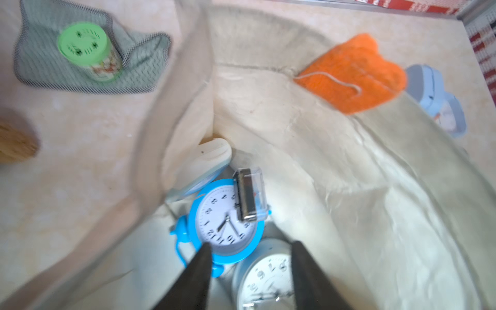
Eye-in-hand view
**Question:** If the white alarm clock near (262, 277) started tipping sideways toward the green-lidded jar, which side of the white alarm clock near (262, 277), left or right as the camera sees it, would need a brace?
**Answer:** left

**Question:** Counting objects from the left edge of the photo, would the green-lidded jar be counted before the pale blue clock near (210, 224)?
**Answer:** yes

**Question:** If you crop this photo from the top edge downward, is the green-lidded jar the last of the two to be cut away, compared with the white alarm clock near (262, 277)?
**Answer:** no

